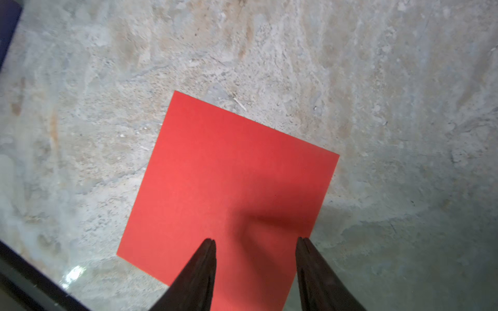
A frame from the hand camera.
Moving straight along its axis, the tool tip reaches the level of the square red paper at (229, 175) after 4 centimetres.
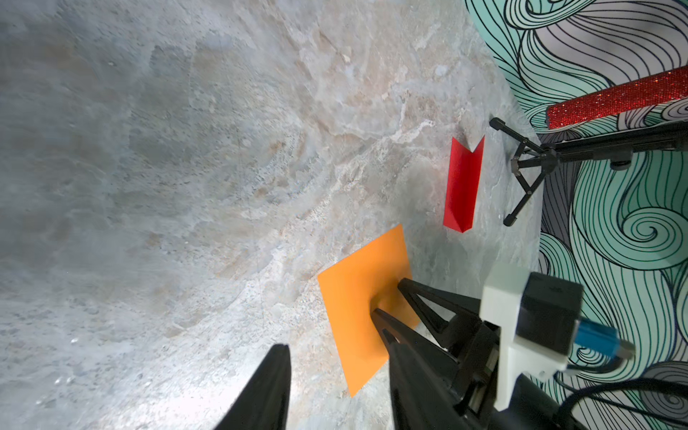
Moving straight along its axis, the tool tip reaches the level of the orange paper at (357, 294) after 11 centimetres.
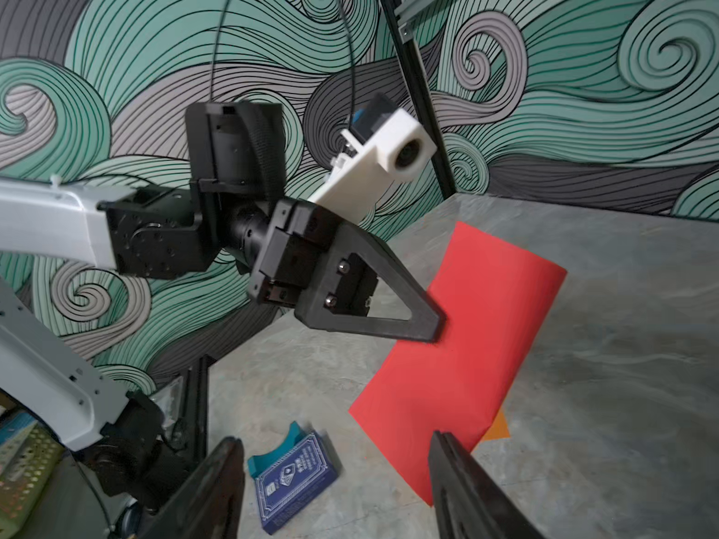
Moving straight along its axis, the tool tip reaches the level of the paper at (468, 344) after 6 centimetres.
